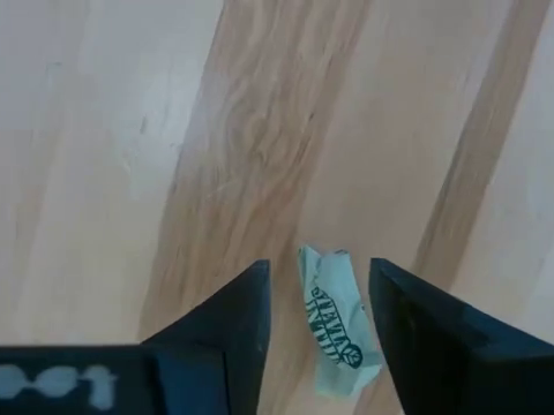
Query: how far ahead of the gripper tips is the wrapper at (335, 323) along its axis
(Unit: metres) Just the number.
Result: 0.011
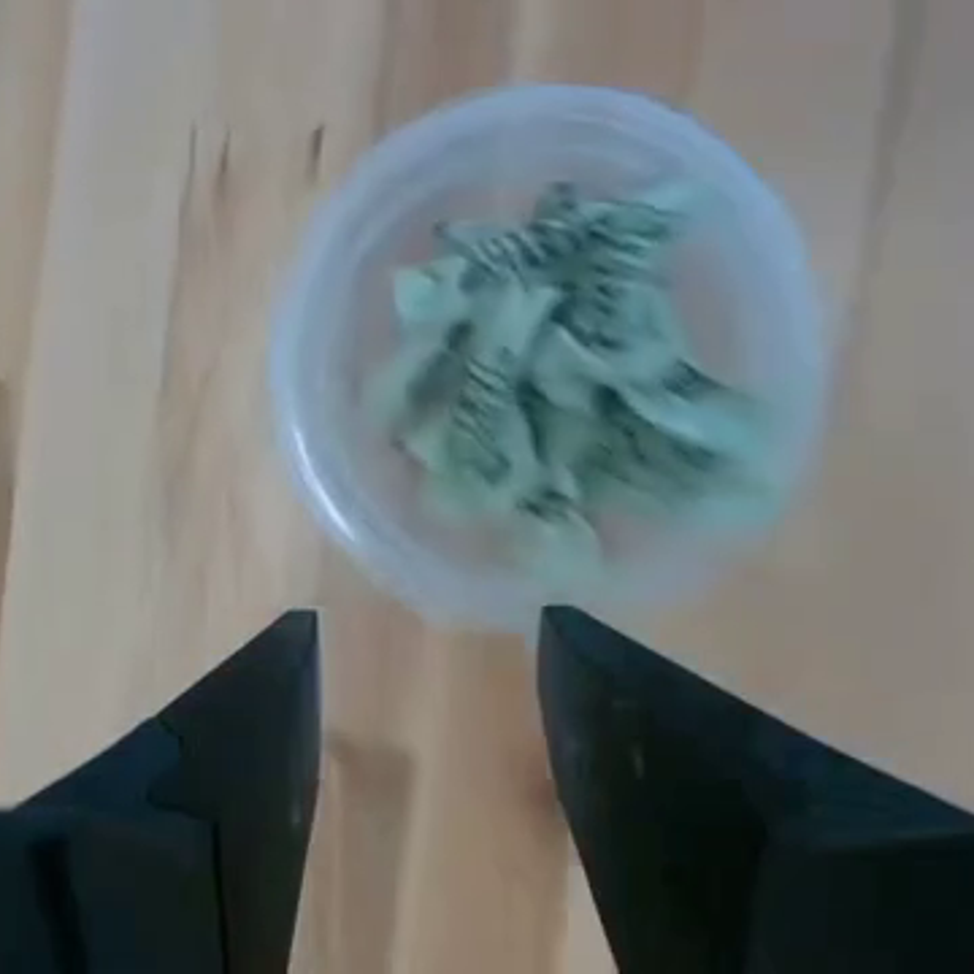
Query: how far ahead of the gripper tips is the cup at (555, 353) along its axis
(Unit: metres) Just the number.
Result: 0.071
